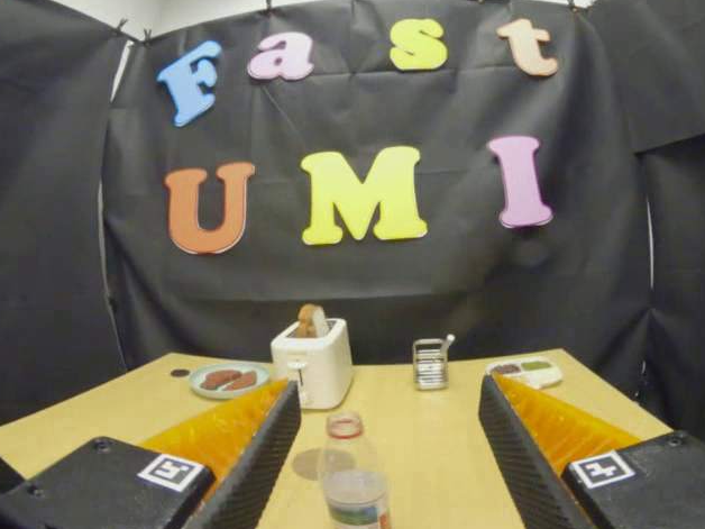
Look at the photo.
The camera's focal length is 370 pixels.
**Question:** Looking at this photo, what's the depth of the spot at x=240, y=316? (in mm)
**Answer:** 1052 mm

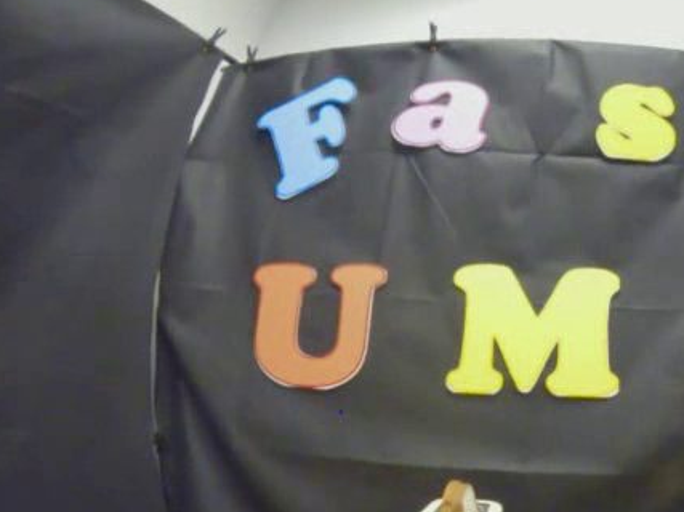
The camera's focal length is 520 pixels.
**Question:** Looking at this photo, what's the depth of the spot at x=486, y=410? (in mm)
**Answer:** 962 mm

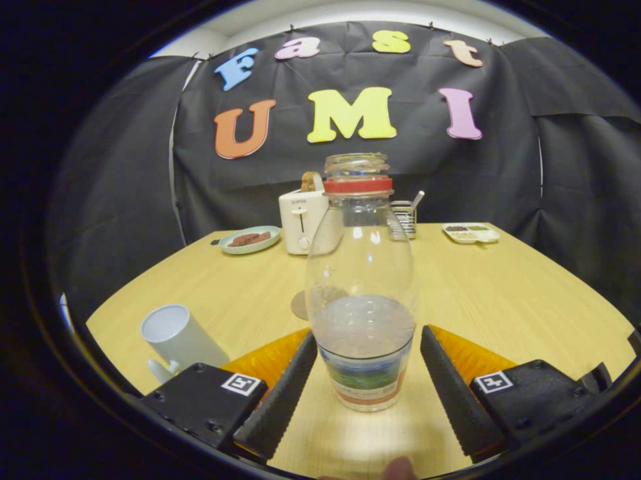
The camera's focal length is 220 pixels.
**Question:** Looking at this photo, what's the depth of the spot at x=430, y=91? (in mm)
**Answer:** 622 mm

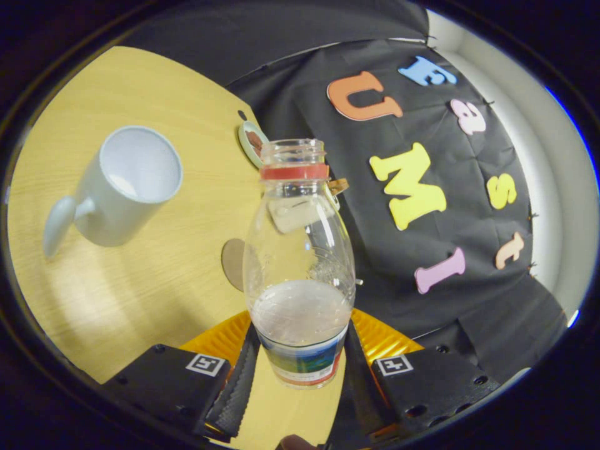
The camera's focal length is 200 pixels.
**Question:** Looking at this photo, what's the depth of the spot at x=447, y=208? (in mm)
**Answer:** 762 mm

